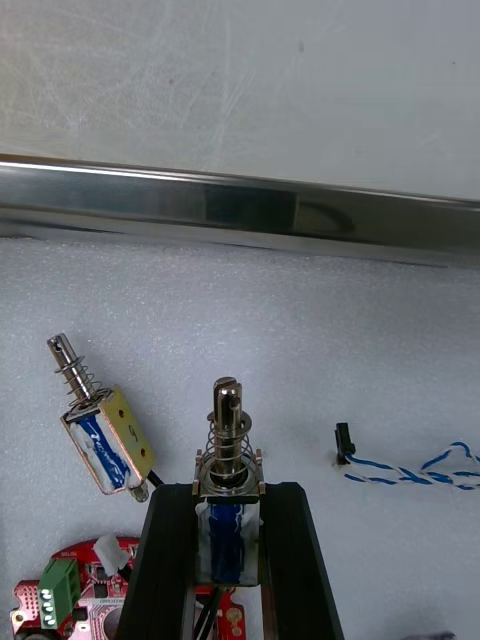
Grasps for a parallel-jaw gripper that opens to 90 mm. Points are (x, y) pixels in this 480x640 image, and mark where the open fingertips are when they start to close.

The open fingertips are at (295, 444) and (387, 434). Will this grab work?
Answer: Yes

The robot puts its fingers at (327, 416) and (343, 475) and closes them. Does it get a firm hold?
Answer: No

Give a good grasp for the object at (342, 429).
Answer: [[300, 444], [380, 440]]

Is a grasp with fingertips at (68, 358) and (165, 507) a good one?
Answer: No

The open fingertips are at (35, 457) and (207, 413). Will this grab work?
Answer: Yes

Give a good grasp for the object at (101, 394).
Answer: [[56, 434], [159, 392]]

